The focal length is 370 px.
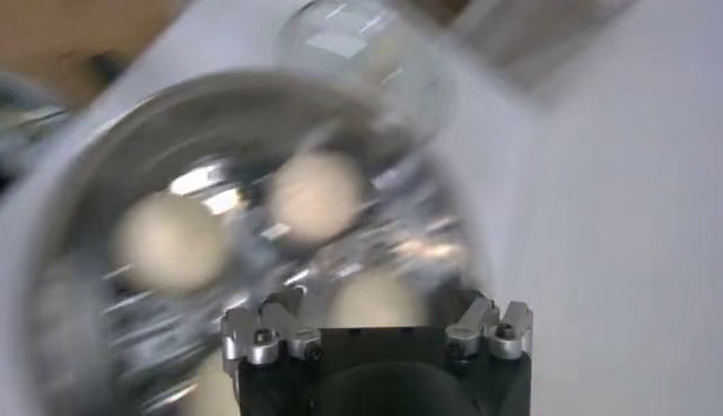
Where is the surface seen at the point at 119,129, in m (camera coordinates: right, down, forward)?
(-0.161, -0.056, 0.242)

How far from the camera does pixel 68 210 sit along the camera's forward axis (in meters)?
0.232

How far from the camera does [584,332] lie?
53.6cm

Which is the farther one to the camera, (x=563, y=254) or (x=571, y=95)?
(x=571, y=95)

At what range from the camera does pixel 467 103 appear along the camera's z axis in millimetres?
681

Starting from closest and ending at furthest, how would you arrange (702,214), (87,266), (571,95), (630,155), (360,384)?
1. (360,384)
2. (87,266)
3. (702,214)
4. (630,155)
5. (571,95)

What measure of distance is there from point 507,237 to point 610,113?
27.9 centimetres

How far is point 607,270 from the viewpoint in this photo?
0.550 meters

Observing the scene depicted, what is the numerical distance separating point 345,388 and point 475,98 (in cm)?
66.5

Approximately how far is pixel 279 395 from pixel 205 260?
0.522 feet

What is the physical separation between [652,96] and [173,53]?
2.387 ft

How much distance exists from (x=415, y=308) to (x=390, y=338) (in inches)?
6.71

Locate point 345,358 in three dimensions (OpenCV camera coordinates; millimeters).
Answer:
(-8, 57, 148)

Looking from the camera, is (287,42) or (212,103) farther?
(287,42)

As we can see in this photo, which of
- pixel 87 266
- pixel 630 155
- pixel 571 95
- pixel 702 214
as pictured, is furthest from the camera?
pixel 571 95

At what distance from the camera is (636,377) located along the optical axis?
18.73 inches

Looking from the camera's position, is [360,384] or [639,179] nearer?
[360,384]

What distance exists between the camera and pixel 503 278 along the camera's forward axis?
597 mm

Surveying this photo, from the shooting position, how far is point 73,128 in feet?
1.373

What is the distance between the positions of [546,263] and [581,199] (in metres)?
0.121

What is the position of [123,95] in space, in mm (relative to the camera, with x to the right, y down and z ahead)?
(-293, -145, 450)

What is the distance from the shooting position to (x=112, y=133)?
9.44 inches

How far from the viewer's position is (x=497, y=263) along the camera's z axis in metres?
0.600
